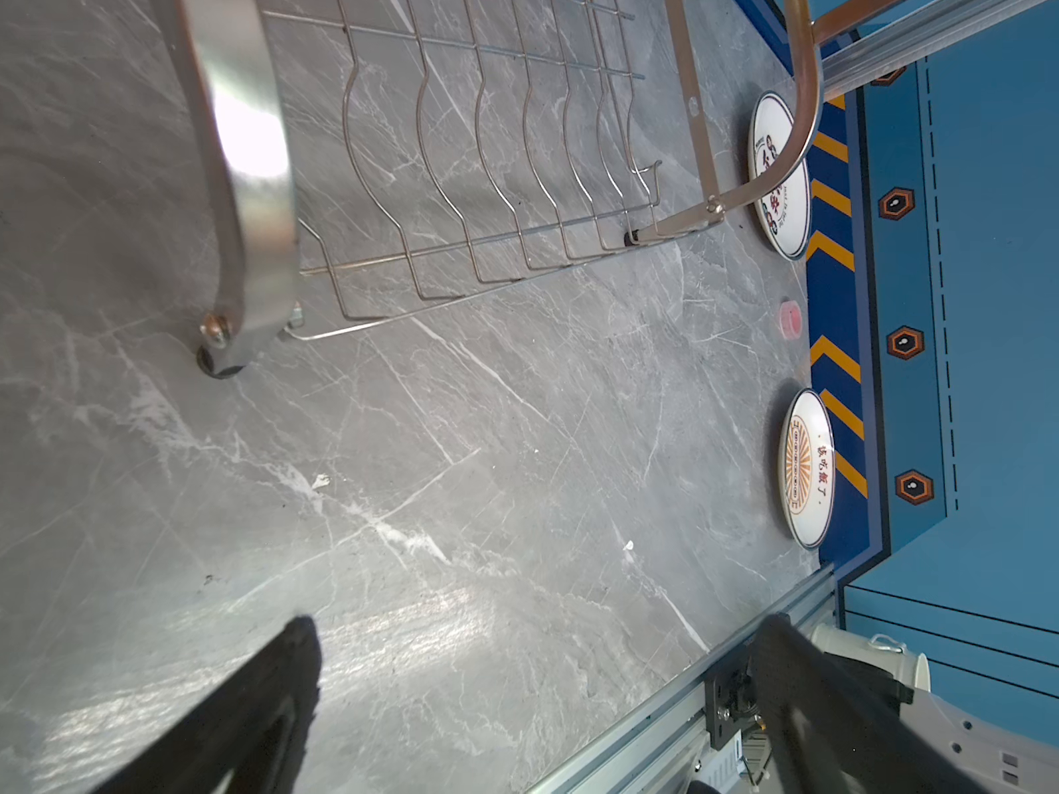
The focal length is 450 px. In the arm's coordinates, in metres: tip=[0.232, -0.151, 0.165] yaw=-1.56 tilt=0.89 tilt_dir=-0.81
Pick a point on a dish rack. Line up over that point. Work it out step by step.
Dish rack: at (526, 211)
Spot straight below the gripper: (311, 530)
Gap right in the image ≈ 0.128 m
Gap up in the image ≈ 0.184 m
Image right, in the arm's axes = (cos(yaw), sin(yaw)) = (cos(-1.56), sin(-1.56)) = (0.011, -1.000)
Image up, in the arm's axes = (-sin(yaw), cos(yaw)) = (1.000, 0.011)
Move = gap right × image right + gap up × image up = 0.128 × (0.011, -1.000) + 0.184 × (1.000, 0.011) = (0.185, -0.126) m
New position = tip + move = (0.232, -0.151) + (0.185, -0.126) = (0.417, -0.277) m
Length of the move = √(0.185² + (-0.126)²) = 0.224 m
Lined up to begin with (within 0.02 m)? 0.224 ≥ 0.02, so no
